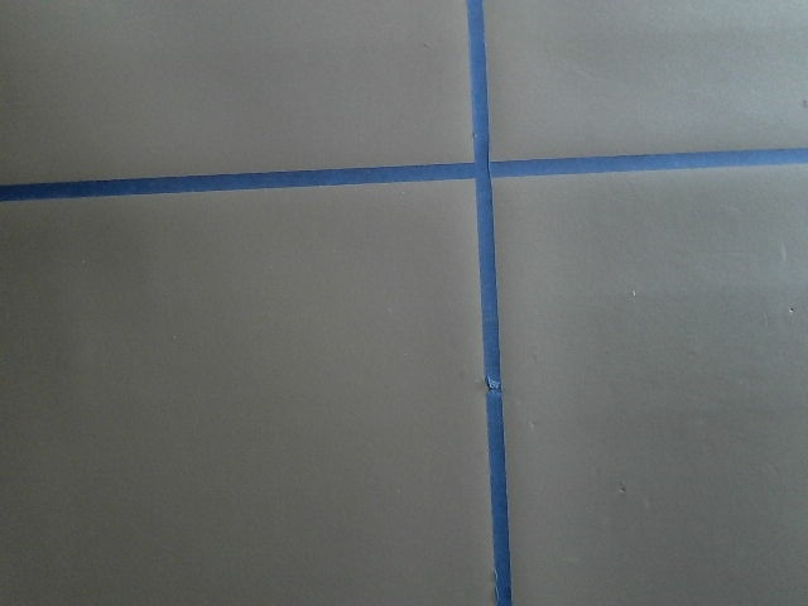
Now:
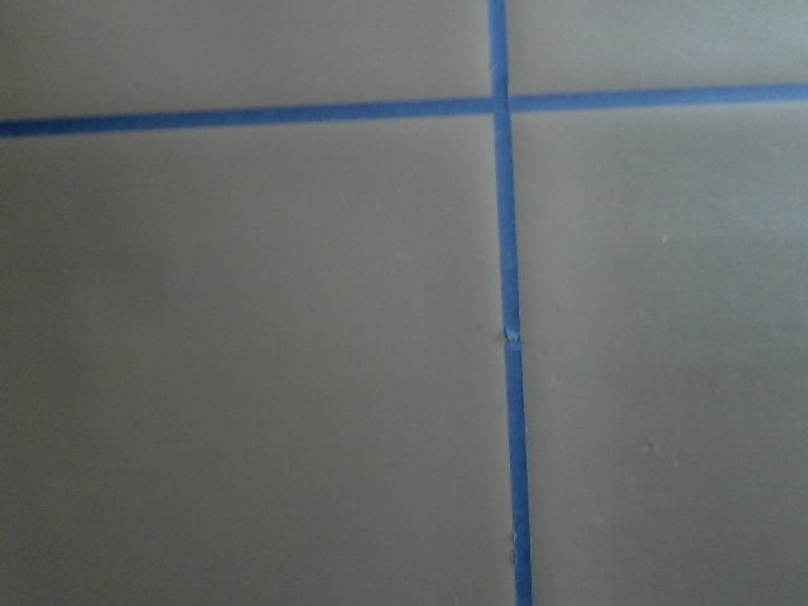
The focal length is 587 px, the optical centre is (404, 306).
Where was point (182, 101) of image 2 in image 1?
[190, 166]
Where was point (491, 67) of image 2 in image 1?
[473, 136]
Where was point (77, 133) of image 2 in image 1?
[93, 194]
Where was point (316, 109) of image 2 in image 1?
[312, 173]
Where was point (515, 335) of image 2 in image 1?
[496, 383]
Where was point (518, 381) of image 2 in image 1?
[499, 426]
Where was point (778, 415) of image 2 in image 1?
[745, 460]
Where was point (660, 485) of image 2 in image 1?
[634, 525]
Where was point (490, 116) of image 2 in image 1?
[472, 180]
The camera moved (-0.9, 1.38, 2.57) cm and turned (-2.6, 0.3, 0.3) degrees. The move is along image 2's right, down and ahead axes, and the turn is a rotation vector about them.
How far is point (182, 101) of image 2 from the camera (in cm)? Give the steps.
Same point in image 1: (190, 166)
Lens distortion: small
Corrected for the turn = (190, 166) rotated by (2.6, -0.3, -0.3) degrees = (183, 138)
Disparity in y = 138 - 101 = 37 px
Pixels from centre = 138 - 306 = -168 px
Depth = (focal length * move down - pixels from centre * move ahead) / disparity = (587 * 1.38 - (-168) * 2.57) / 37 = (810.06 - (-431.76)) / 37 = 1241.82 / 37 = 33.6 cm
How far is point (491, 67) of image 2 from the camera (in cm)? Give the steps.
Same point in image 1: (473, 136)
Lens distortion: small
Corrected for the turn = (473, 136) rotated by (2.6, -0.3, -0.3) degrees = (470, 106)
Disparity in y = 106 - 67 = 39 px
Pixels from centre = 106 - 306 = -200 px
Depth = (focal length * move down - pixels from centre * move ahead) / disparity = (587 * 1.38 - (-200) * 2.57) / 39 = (810.06 - (-514)) / 39 = 1324.06 / 39 = 34.0 cm
